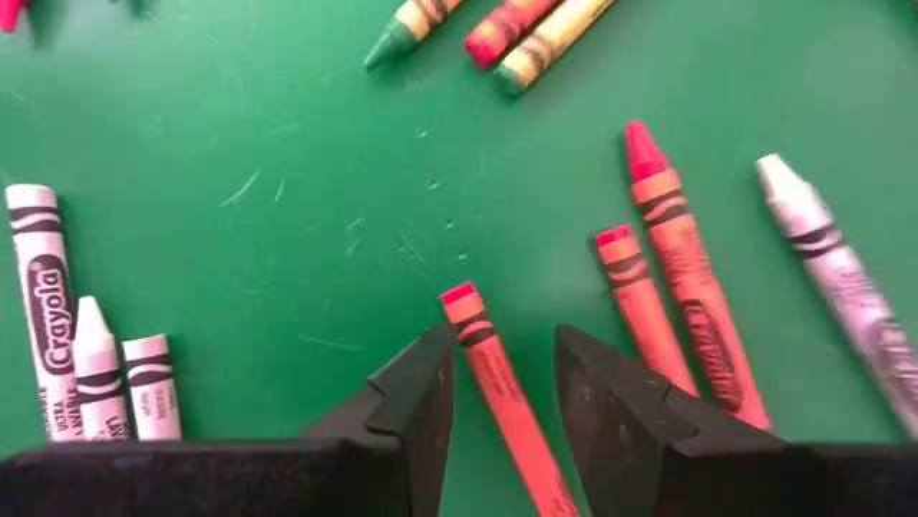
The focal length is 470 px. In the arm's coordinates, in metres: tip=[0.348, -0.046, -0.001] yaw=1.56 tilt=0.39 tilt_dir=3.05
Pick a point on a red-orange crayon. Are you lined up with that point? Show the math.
Red-orange crayon: pixel (501, 395)
Going straight down, the gripper lands at: (503, 341)
Gap right in the picture: about -0.001 m
Gap up in the picture: about -0.013 m
Picture right, in the arm's axes = (cos(yaw), sin(yaw)) = (cos(1.56), sin(1.56)) = (0.011, 1.000)
Picture up, in the arm's axes = (-sin(yaw), cos(yaw)) = (-1.000, 0.011)
Move = gap right * picture right + gap up * picture up = -0.001 * (0.011, 1.000) + (-0.013) * (-1.000, 0.011) = (0.013, -0.001) m
Target = tip + move = (0.348, -0.046) + (0.013, -0.001) = (0.361, -0.047) m
Distance to move = sqrt(0.013^2 + (-0.001)^2) = 0.013 m
Lined up (within 0.02 m)? 0.013 < 0.02, so yes
